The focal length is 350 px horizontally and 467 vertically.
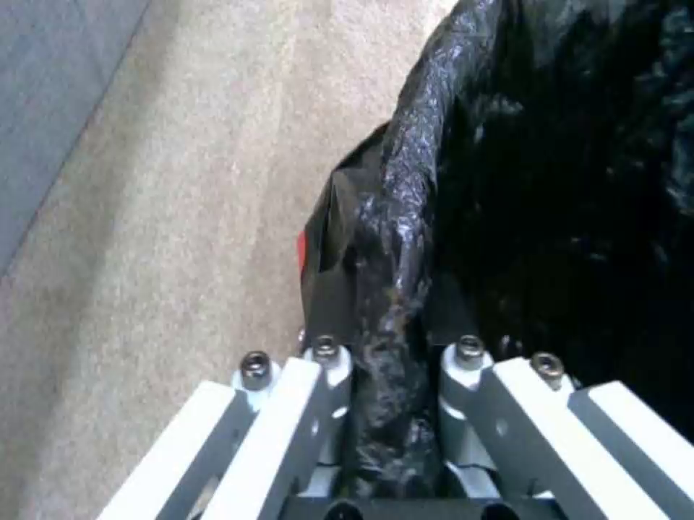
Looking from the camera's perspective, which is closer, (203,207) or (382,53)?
(203,207)

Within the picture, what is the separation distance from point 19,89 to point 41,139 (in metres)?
0.042

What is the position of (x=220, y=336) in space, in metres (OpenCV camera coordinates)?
(-0.124, 0.051, 0.339)

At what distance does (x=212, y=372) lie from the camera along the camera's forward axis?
32.7 cm

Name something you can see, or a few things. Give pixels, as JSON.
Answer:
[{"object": "black bag", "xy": [391, 290]}]

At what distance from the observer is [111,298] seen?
13.33 inches

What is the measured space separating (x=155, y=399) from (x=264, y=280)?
126 mm

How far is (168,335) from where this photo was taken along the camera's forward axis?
33.3 centimetres

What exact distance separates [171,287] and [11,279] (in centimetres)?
14.8

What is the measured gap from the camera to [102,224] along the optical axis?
1.186 feet

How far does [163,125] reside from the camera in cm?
40.3

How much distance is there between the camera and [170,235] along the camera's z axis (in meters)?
0.365

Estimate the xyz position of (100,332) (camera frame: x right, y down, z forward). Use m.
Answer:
(-0.232, 0.048, 0.328)

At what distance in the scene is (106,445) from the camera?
300 mm

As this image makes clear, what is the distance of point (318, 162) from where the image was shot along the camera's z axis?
40.7cm

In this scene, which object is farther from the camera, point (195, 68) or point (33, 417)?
point (195, 68)

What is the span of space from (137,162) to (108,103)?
0.073 meters

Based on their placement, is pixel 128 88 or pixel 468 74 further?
pixel 128 88
